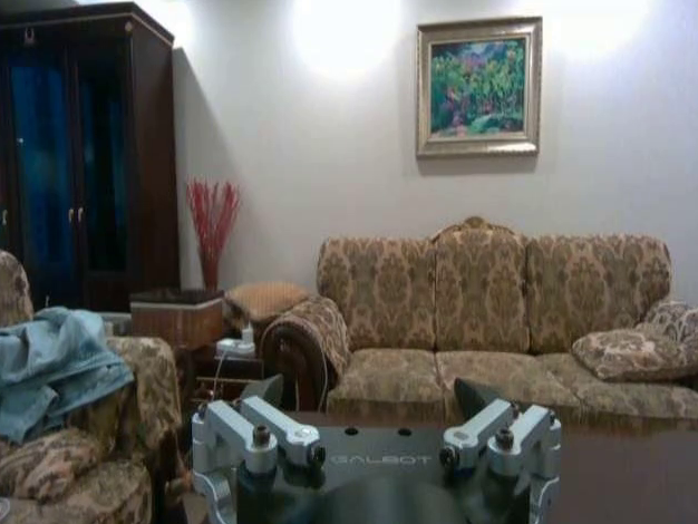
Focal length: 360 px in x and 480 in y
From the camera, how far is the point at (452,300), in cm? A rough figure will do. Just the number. 223
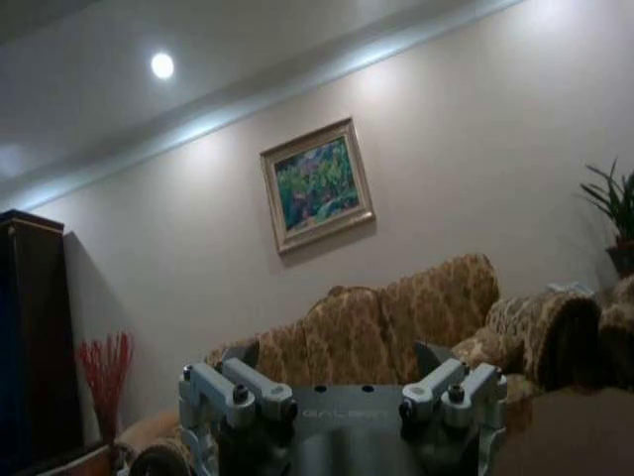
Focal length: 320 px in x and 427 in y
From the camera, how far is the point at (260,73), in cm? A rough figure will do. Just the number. 280
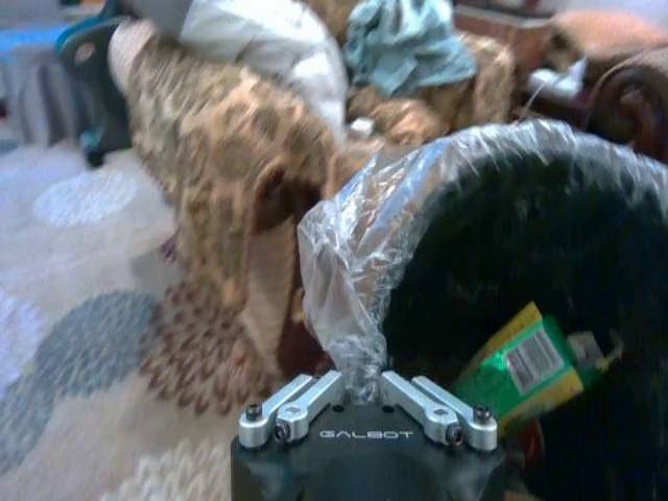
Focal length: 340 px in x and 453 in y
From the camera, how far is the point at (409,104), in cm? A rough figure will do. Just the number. 121
